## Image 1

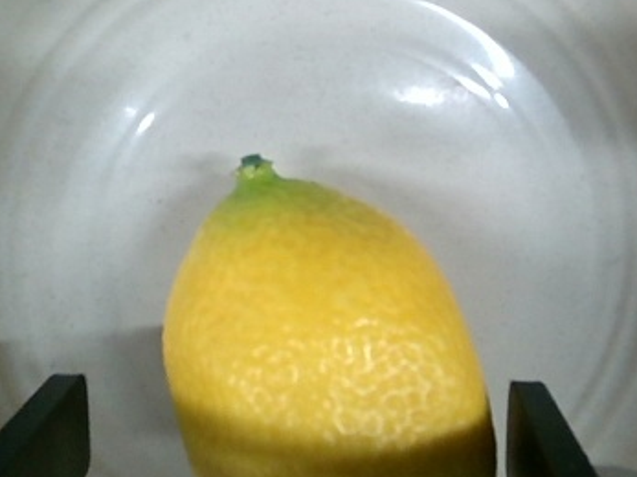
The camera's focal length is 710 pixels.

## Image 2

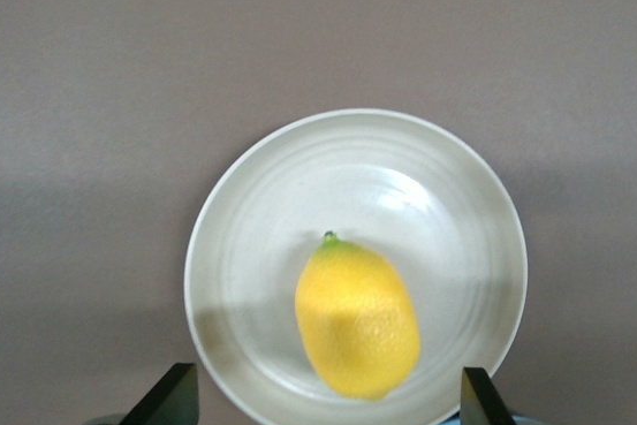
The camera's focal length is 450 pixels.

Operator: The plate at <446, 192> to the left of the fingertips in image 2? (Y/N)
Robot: N.
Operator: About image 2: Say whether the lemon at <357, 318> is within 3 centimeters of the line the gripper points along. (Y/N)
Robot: Y.
